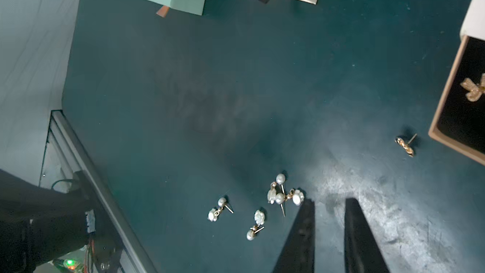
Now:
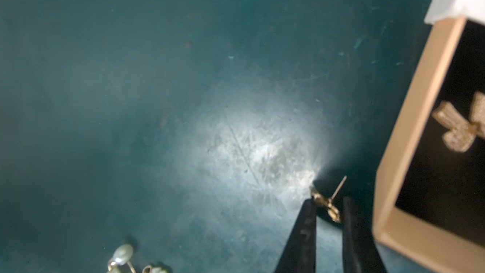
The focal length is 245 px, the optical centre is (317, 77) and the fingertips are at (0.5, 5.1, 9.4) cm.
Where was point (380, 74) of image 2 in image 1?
[437, 72]
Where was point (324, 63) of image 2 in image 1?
[404, 68]
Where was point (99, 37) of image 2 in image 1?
[284, 59]
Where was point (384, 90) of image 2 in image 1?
[439, 82]
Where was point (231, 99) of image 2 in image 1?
[350, 90]
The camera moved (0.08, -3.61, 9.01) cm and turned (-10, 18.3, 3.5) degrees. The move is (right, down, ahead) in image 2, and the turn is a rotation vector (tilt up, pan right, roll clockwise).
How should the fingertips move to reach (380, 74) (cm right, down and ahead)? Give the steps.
In image 1: (437, 72)
Lens distortion: small
Without the rotation = (437, 72) rotated by (10, -18.3, -3.5) degrees = (350, 26)
Disparity in y = 26 - 74 = -48 px
Pixels from centre = 26 - 77 = -51 px
Depth = (focal length * move down - pixels from centre * move ahead) / disparity = (245 * (-3.61) - (-51) * 9.01) / (-48) = (-884.45 - (-459.51)) / (-48) = -424.94 / (-48) = 8.9 cm
Right of the camera = (x - centre x) * depth / focal length = (380 - 317) * 8.9 / 245 = 2.3 cm
Down from the camera = (y - centre y) * depth / focal length = (74 - 77) * 8.9 / 245 = -0.1 cm
From the fingertips = (right, down, depth) - fingertips = (2.3, -0.1, 8.9) - (0.5, 5.1, 9.4) = (1.8, -5.2, -0.5) cm
Between the fingers? no
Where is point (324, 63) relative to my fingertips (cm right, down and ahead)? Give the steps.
In image 1: (404, 68)
Lens distortion: small
Without the rotation = (404, 68) rotated by (10, -18.3, -3.5) degrees = (321, 23)
Disparity in y = 23 - 63 = -40 px
Pixels from centre = 23 - 77 = -54 px
Depth = (focal length * move down - pixels from centre * move ahead) / disparity = (245 * (-3.61) - (-54) * 9.01) / (-40) = (-884.45 - (-486.54)) / (-40) = -397.91 / (-40) = 9.9 cm
Right of the camera = (x - centre x) * depth / focal length = (324 - 317) * 9.9 / 245 = 0.3 cm
Down from the camera = (y - centre y) * depth / focal length = (63 - 77) * 9.9 / 245 = -0.6 cm
From the fingertips = (right, down, depth) - fingertips = (0.3, -0.6, 9.9) - (0.5, 5.1, 9.4) = (-0.2, -5.7, 0.5) cm
Between the fingers? no
